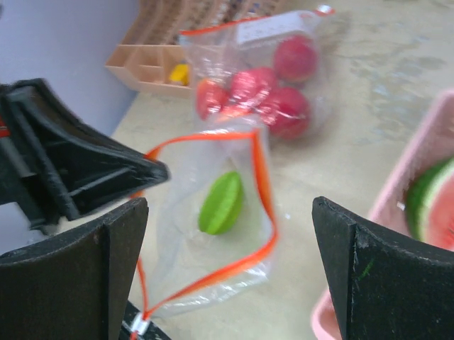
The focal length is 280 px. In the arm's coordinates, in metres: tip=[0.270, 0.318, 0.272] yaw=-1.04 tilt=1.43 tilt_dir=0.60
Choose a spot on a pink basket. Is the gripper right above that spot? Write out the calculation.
Pink basket: at (434, 136)
Where the gripper would land: (321, 276)
Offset right in the image: about 0.166 m
Offset up in the image: about 0.150 m
Image right, in the arm's axes = (cos(yaw), sin(yaw)) = (cos(-1.04), sin(-1.04)) = (0.506, -0.862)
Image up, in the arm's axes = (-sin(yaw), cos(yaw)) = (0.862, 0.506)
Move = offset right * image right + offset up * image up = 0.166 * (0.506, -0.862) + 0.150 * (0.862, 0.506) = (0.213, -0.067) m
Target = tip + move = (0.270, 0.318) + (0.213, -0.067) = (0.483, 0.251) m
Length of the move = sqrt(0.213^2 + (-0.067)^2) = 0.223 m
Lined up (within 0.02 m)? 0.223 >= 0.02, so no
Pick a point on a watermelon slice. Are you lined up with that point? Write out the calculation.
Watermelon slice: at (429, 205)
Where the gripper would land: (321, 276)
Offset right in the image: about 0.130 m
Offset up in the image: about 0.055 m
Image right, in the arm's axes = (cos(yaw), sin(yaw)) = (cos(-1.04), sin(-1.04)) = (0.506, -0.862)
Image up, in the arm's axes = (-sin(yaw), cos(yaw)) = (0.862, 0.506)
Move = offset right * image right + offset up * image up = 0.130 * (0.506, -0.862) + 0.055 * (0.862, 0.506) = (0.113, -0.084) m
Target = tip + move = (0.270, 0.318) + (0.113, -0.084) = (0.383, 0.234) m
Length of the move = sqrt(0.113^2 + (-0.084)^2) = 0.141 m
Lined up (within 0.02 m)? 0.141 >= 0.02, so no
